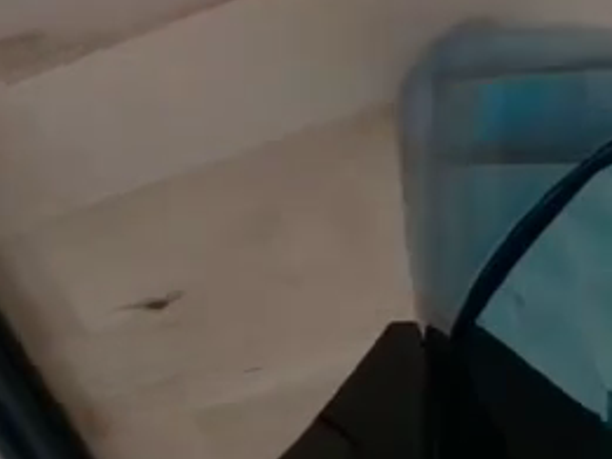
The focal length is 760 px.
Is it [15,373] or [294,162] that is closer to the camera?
[294,162]

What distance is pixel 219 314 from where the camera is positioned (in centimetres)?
29.7

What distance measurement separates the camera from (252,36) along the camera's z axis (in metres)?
0.250

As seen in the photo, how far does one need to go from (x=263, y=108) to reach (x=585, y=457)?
20.8 centimetres

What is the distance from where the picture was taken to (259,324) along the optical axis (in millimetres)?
298

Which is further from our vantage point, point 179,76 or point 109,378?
point 109,378

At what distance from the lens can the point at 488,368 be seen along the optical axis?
86 millimetres

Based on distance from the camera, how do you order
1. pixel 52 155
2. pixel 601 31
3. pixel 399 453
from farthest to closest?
pixel 52 155 → pixel 601 31 → pixel 399 453

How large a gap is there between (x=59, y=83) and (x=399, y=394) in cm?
21.0

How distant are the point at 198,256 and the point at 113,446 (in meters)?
0.100

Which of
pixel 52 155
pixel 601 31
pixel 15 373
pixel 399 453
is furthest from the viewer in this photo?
pixel 15 373

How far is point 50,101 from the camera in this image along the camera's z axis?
26.1 centimetres

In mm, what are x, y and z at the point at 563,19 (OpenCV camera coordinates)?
(85, -69, 244)

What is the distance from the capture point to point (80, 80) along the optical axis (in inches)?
10.13

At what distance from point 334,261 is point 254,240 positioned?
31 millimetres

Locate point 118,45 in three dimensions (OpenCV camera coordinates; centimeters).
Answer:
(-6.1, -6.0, 25.2)

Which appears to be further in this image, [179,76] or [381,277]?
[381,277]

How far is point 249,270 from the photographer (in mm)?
288

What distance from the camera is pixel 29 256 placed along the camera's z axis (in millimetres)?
287

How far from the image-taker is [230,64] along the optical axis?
254mm

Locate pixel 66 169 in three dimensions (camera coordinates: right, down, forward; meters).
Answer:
(-0.083, -0.021, 0.272)

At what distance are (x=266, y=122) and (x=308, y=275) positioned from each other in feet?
0.202

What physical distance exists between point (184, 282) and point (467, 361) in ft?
0.700
